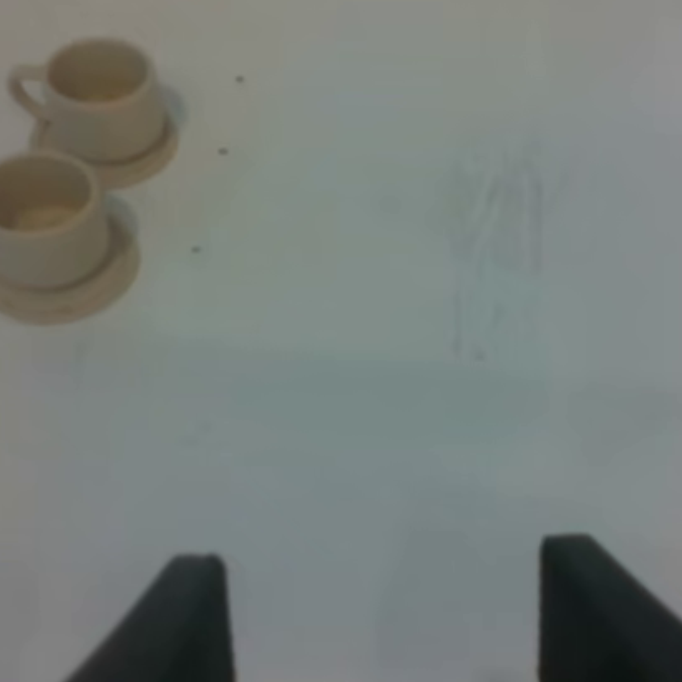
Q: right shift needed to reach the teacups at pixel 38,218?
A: No
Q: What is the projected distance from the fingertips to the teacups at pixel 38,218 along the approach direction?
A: 35.7 cm
